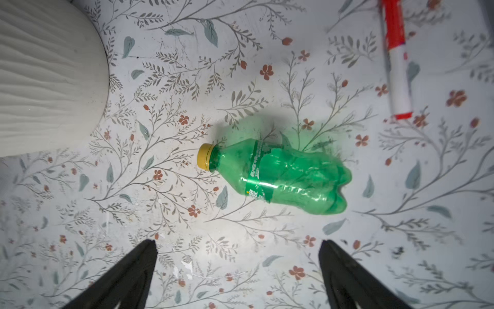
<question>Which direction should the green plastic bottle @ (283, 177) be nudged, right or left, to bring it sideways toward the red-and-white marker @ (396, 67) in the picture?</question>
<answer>right</answer>
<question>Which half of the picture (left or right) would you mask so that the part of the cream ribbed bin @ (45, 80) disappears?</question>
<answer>left</answer>
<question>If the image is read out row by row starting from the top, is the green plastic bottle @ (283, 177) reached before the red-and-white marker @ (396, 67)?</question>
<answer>no</answer>
